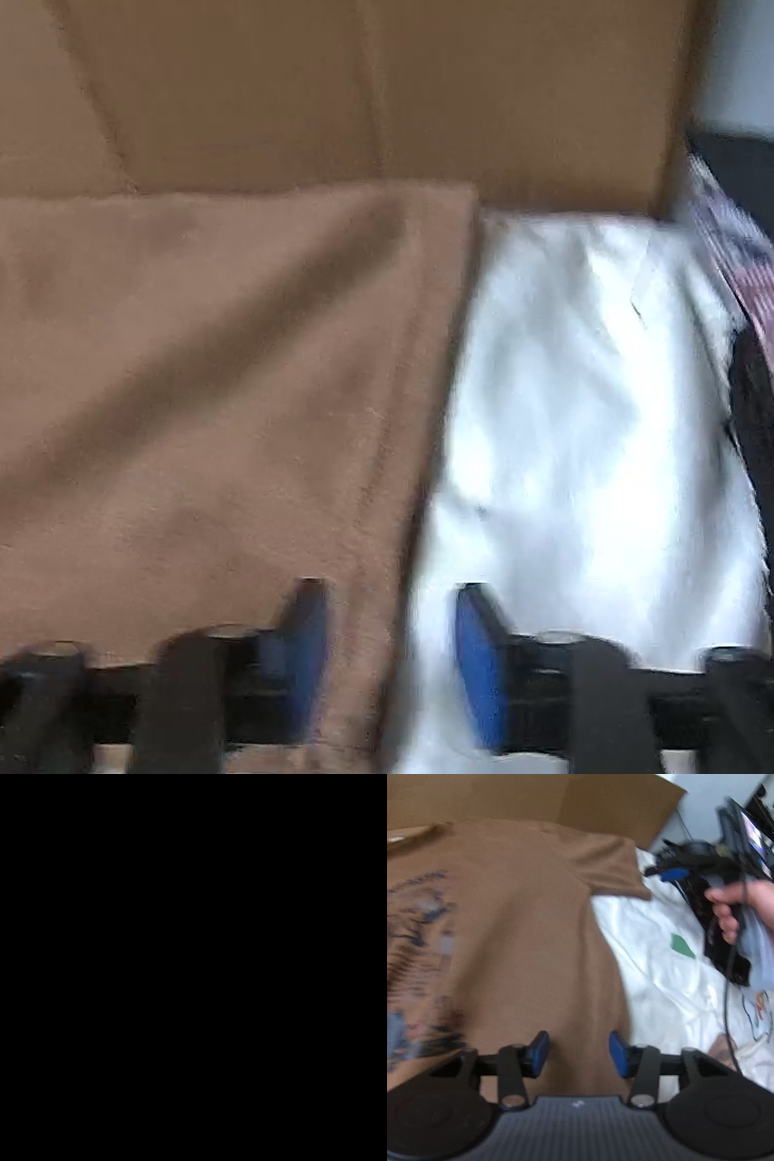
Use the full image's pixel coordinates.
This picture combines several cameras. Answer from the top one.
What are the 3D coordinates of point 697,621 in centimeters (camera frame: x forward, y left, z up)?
(18.0, -7.6, -5.8)

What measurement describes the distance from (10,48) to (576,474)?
0.282 metres

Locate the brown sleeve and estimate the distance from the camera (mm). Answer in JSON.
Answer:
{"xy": [94, 414], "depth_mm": 234}

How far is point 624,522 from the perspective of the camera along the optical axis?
0.657 feet

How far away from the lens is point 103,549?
20.5 cm

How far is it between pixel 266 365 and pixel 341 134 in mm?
110

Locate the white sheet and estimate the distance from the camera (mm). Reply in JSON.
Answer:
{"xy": [573, 414], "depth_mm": 222}

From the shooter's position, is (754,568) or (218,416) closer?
(754,568)

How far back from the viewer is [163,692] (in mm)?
81

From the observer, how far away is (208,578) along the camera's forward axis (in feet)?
0.651

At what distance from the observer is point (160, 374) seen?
0.240 meters

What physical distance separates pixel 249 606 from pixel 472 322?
106 mm

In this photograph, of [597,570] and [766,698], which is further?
[597,570]

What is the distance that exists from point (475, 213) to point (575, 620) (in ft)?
0.458

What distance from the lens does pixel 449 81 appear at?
0.885ft

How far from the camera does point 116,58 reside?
0.932 feet

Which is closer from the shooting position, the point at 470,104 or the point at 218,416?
the point at 218,416

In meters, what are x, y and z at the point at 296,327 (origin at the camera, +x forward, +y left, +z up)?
(0.245, 0.028, 0.018)

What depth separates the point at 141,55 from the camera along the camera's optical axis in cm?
28.2
